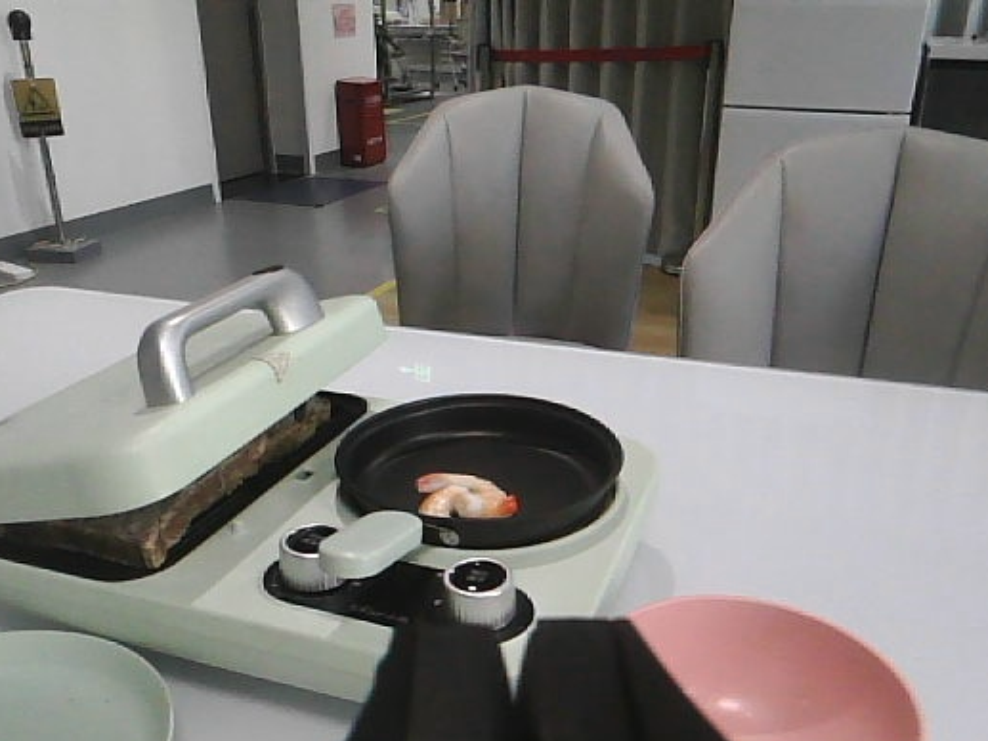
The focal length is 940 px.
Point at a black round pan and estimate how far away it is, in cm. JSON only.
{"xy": [541, 449], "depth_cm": 58.7}
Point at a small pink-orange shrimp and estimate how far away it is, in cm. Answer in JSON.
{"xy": [455, 495], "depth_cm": 50.6}
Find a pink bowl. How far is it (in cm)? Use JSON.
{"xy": [795, 692], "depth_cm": 41.7}
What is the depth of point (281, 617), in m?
0.42
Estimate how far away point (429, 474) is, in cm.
51.4
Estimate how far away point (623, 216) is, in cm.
167.0
